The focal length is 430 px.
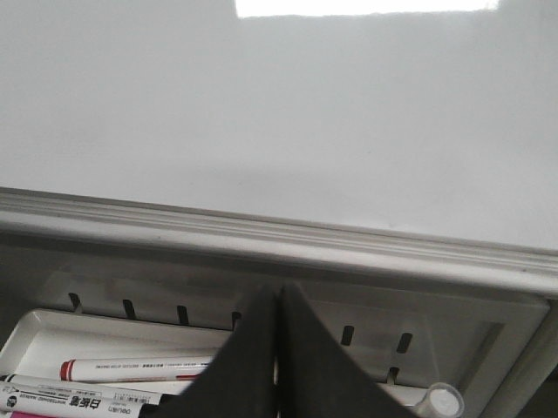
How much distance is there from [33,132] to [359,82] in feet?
0.509

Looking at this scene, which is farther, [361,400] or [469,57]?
[469,57]

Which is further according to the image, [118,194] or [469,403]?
[469,403]

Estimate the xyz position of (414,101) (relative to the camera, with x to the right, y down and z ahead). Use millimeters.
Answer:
(60, -45, 194)

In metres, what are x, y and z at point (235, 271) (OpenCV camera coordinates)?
(-0.023, 0.035, 0.210)

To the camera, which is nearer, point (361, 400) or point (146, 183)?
point (361, 400)

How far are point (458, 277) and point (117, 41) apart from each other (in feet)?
0.620

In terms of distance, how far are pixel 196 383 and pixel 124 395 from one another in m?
0.240

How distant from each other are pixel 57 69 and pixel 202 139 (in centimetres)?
7.8

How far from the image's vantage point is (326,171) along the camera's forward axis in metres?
0.194

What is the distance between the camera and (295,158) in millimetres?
195

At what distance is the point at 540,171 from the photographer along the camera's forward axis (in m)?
0.189

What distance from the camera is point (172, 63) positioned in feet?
0.662

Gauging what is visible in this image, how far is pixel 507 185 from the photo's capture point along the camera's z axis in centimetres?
18.9

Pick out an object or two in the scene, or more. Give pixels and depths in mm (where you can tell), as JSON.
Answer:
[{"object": "small white tray", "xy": [53, 335], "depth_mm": 317}, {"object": "clear cap", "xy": [445, 402]}]

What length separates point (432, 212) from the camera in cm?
18.9

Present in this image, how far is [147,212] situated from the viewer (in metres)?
0.197

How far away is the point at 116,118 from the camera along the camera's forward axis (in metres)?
0.202
